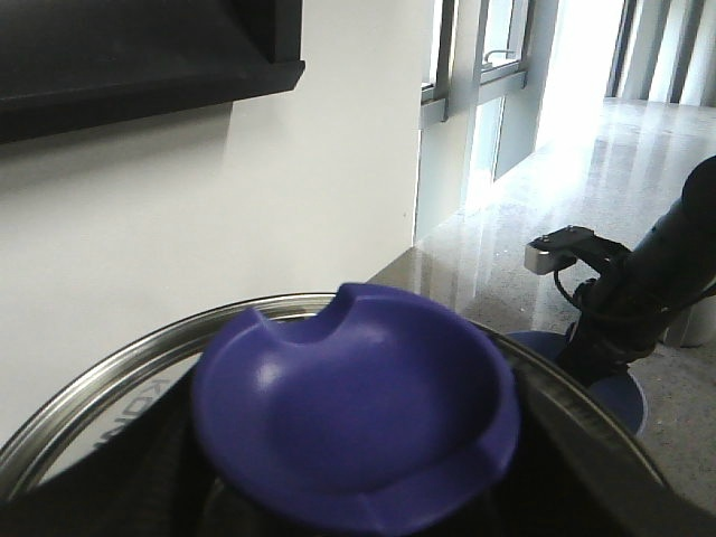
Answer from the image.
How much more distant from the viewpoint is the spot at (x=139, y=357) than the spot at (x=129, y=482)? 4 in.
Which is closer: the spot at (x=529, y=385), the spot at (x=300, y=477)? The spot at (x=300, y=477).
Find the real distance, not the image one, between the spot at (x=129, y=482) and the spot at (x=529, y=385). 3 in.
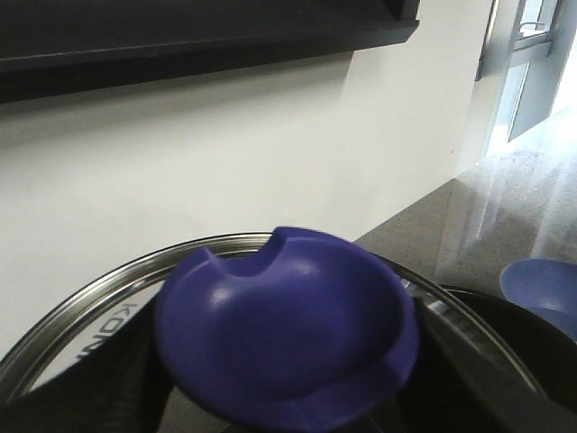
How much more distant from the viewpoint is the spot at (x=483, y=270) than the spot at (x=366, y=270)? 20 in.
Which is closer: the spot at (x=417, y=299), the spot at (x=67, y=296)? The spot at (x=417, y=299).
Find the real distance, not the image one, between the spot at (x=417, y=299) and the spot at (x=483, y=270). 22 in.
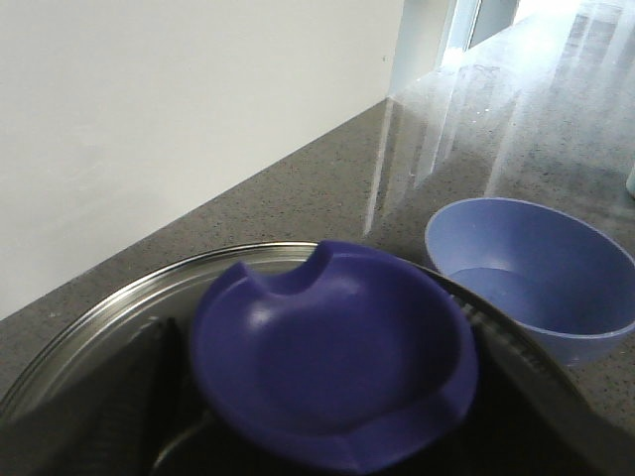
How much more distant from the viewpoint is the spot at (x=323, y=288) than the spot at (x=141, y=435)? 1 in.
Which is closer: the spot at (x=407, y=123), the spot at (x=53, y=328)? The spot at (x=53, y=328).
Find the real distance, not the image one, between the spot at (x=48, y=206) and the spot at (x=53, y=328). 3 in.
